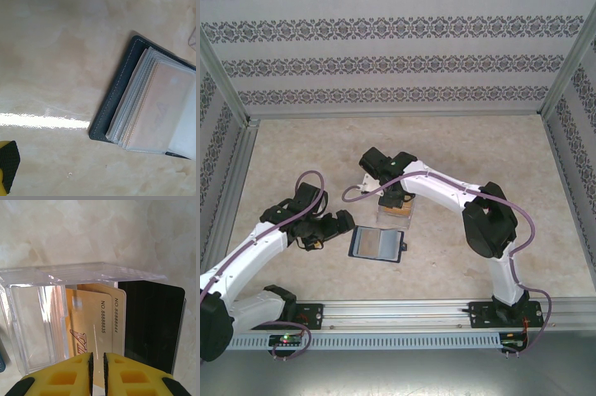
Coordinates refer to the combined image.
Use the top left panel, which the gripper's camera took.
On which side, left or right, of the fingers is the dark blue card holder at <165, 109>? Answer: right
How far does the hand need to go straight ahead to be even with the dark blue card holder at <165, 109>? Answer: 97 mm
